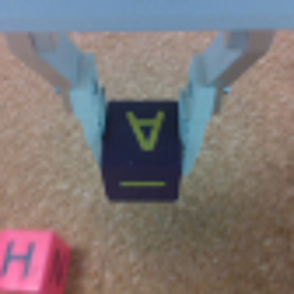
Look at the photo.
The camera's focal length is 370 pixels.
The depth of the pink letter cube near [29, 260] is 21.3 centimeters.
